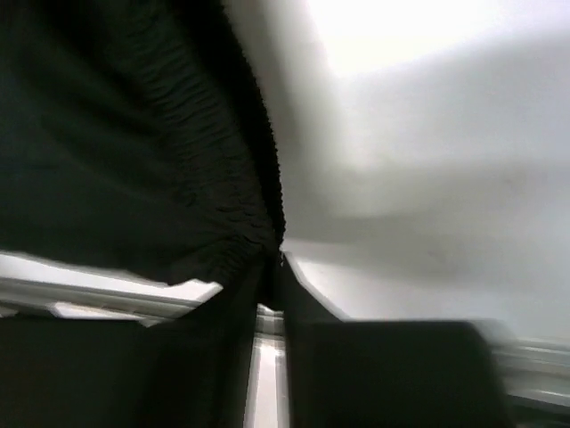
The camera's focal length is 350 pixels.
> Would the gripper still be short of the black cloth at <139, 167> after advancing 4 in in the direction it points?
No.
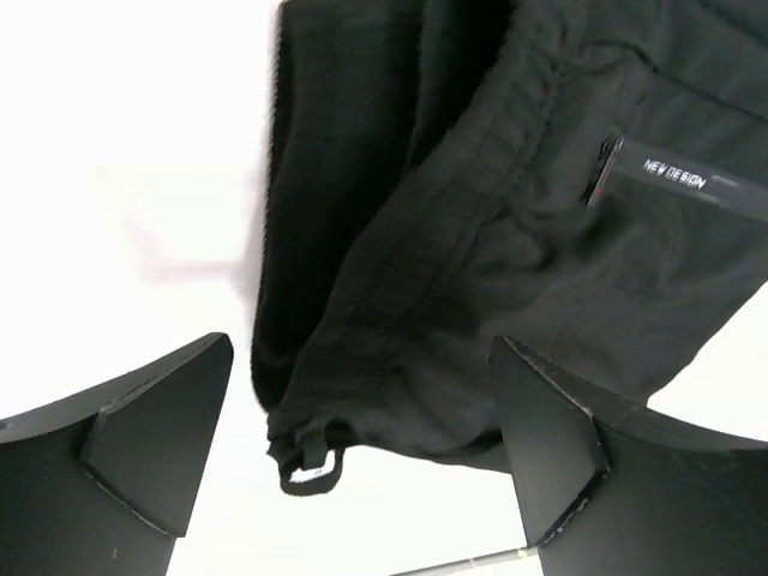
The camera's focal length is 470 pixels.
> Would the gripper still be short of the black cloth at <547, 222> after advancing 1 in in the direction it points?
Yes.
